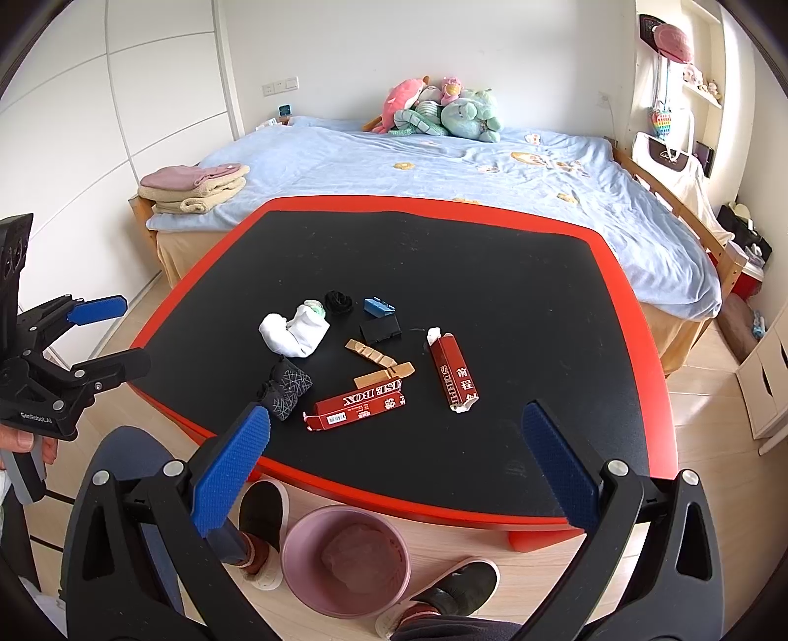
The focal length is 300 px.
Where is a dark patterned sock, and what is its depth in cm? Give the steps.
Position in the image: (285, 387)
Opposite edges: (268, 379), (298, 402)
Size in the image = sqrt((298 - 268)^2 + (402 - 379)^2) = 38 px
Real size ≈ 3.4 cm
Depth = focal length * real size / size in the image = 300 * 3.4 / 38 = 26.8 cm
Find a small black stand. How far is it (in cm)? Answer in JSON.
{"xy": [379, 329], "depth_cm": 32.5}
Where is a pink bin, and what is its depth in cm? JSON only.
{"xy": [291, 542], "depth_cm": 38.5}
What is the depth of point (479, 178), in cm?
81.9
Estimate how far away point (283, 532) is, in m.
0.539
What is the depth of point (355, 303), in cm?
37.1
